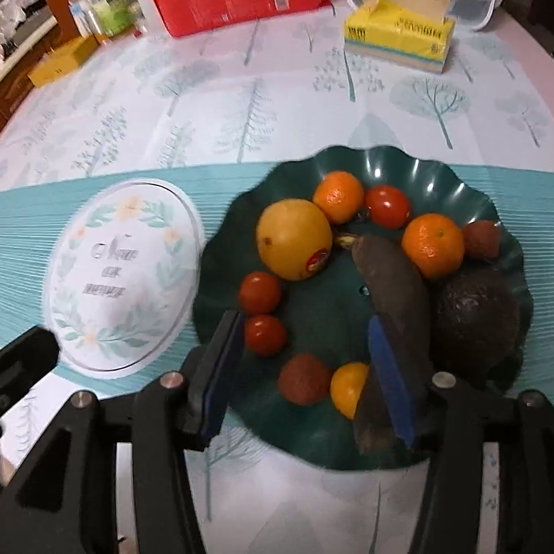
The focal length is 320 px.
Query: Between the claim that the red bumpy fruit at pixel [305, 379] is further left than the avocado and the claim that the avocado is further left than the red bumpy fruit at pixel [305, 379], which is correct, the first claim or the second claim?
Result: the first claim
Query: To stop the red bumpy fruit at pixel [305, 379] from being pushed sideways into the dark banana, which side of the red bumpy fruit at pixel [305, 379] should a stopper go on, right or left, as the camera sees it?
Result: right
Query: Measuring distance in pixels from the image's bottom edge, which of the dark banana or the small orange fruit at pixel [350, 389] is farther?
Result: the dark banana
